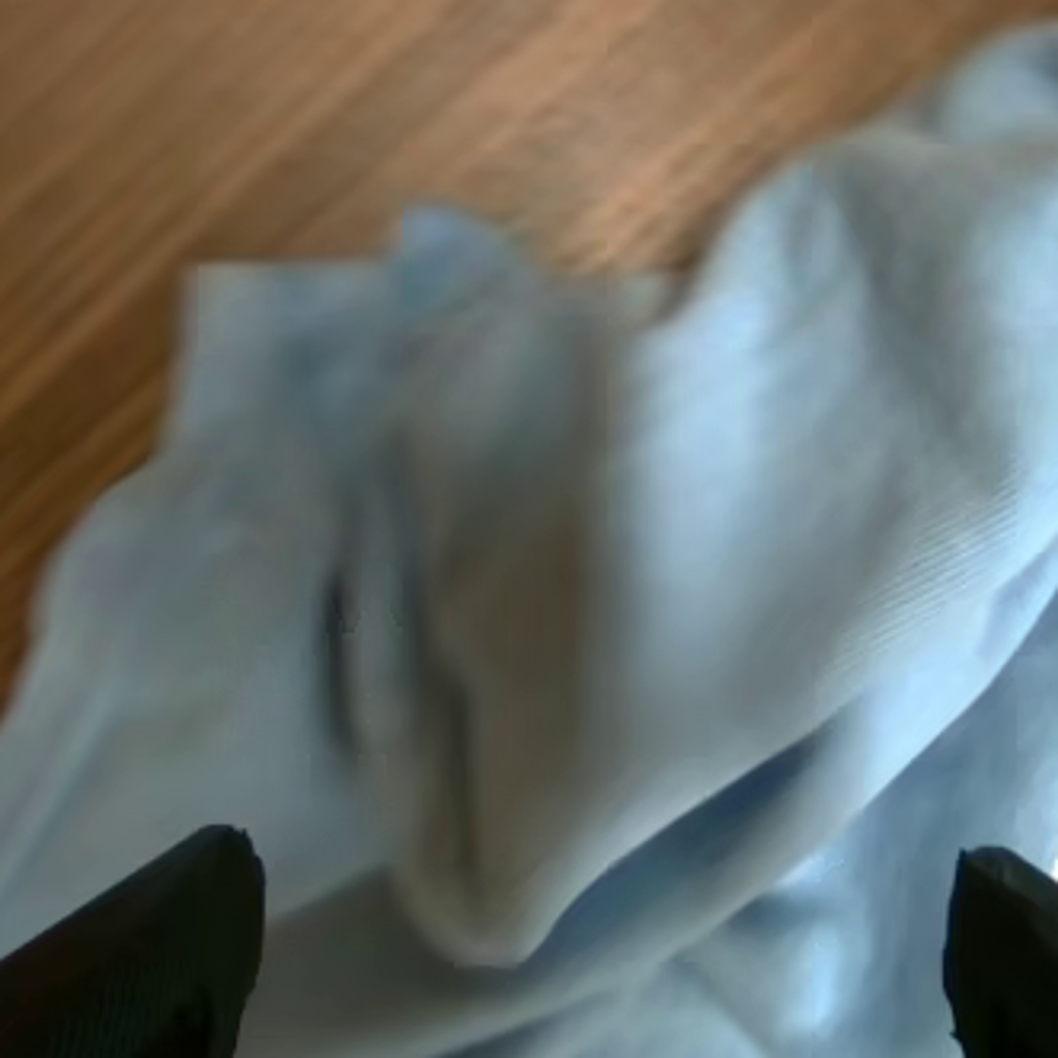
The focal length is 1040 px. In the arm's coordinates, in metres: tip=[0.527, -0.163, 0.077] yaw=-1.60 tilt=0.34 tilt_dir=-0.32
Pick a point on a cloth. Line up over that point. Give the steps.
Cloth: at (618, 596)
Spot straight below the gripper: (558, 672)
Offset right in the picture ≈ 0.009 m
Offset up in the picture ≈ 0.012 m
Picture right, in the arm's axes = (cos(yaw), sin(yaw)) = (cos(-1.60), sin(-1.60)) = (-0.029, -1.000)
Picture up, in the arm's axes = (-sin(yaw), cos(yaw)) = (1.000, -0.029)
Move = offset right × picture right + offset up × picture up = 0.009 × (-0.029, -1.000) + 0.012 × (1.000, -0.029) = (0.012, -0.009) m
New position = tip + move = (0.527, -0.163) + (0.012, -0.009) = (0.539, -0.172) m
Distance to move = √(0.012² + (-0.009)²) = 0.015 m
Lined up to begin with (within 0.02 m)? 0.015 < 0.02, so yes
